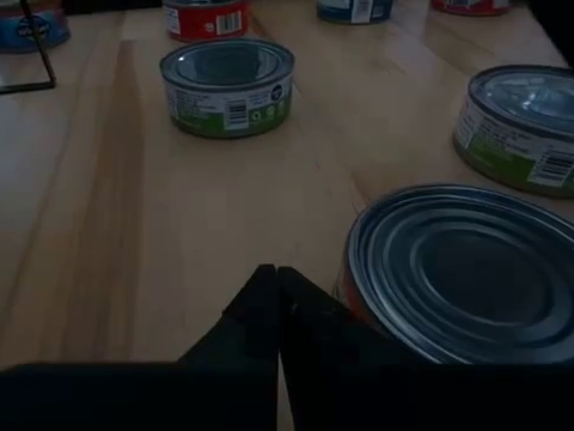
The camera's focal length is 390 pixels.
<question>you're the gripper. is the silver tin lid at (472, 274) less than 40 millimeters from your fingertips?
[A] No [B] Yes</question>
<answer>[A]</answer>
